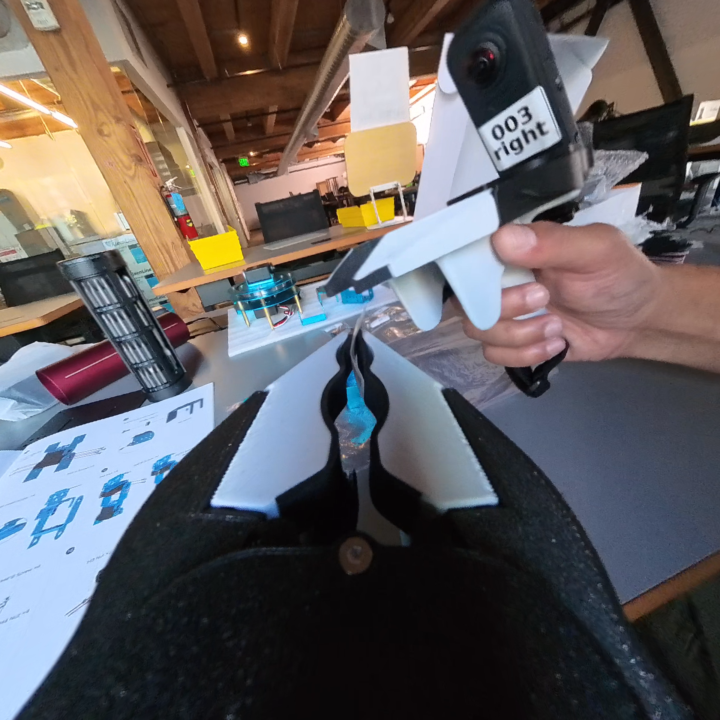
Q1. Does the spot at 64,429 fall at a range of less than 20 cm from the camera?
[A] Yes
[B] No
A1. B

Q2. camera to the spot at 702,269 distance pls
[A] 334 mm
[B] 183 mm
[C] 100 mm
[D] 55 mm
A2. B

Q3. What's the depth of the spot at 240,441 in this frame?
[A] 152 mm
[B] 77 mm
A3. B

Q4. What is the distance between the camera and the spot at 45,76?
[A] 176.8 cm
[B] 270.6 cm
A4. B

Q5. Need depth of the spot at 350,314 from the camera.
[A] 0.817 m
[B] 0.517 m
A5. B

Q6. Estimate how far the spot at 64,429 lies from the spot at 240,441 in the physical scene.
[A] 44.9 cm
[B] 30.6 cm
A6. A

